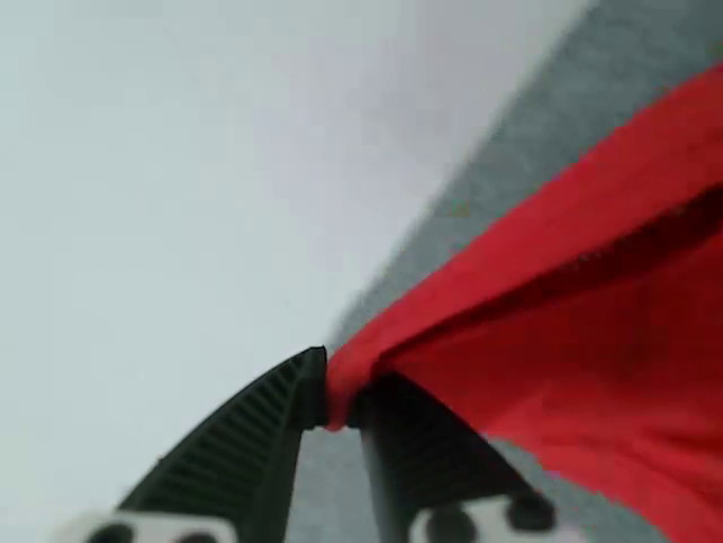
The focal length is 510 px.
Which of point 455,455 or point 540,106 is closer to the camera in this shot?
point 455,455

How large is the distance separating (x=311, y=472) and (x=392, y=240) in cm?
18.8

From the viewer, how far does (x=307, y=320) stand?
1.304ft

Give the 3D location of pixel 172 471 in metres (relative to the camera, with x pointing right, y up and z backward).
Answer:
(-0.032, -0.034, -0.088)

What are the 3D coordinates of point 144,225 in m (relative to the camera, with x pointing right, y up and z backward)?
(-0.122, 0.026, -0.289)

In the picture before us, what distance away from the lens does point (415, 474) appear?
0.090 m

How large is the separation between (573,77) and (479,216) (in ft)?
0.327

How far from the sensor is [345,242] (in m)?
0.365

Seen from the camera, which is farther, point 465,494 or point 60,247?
point 60,247

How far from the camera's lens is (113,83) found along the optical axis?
0.249m

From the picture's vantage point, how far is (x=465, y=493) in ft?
0.276

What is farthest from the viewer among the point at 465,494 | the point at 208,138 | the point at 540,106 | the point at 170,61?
the point at 540,106

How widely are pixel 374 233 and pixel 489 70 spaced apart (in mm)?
132

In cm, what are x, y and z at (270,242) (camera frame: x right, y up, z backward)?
(-5.9, 2.0, -33.6)

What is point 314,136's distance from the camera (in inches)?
11.97

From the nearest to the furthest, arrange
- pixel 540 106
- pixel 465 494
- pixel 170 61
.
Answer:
1. pixel 465 494
2. pixel 170 61
3. pixel 540 106

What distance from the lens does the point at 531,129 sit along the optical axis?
32.5cm

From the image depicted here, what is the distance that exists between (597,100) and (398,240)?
0.159 metres

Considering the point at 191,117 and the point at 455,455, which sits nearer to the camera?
the point at 455,455

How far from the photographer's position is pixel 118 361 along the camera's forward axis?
33.7 cm

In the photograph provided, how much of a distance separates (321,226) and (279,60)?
0.113 meters

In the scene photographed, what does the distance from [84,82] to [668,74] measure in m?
0.298

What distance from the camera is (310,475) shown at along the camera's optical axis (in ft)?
1.287
